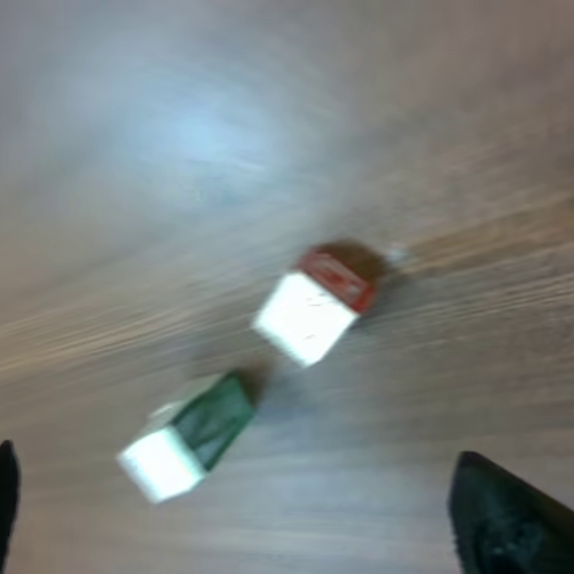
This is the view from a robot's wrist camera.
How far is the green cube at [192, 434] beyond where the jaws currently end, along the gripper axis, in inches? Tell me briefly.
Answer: That'd be 4.5 inches.
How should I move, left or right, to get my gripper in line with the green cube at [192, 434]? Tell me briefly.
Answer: That's left.
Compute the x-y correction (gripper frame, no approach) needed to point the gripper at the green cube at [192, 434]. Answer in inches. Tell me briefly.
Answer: You'd move 0.8 inches to the left and 3.5 inches down.
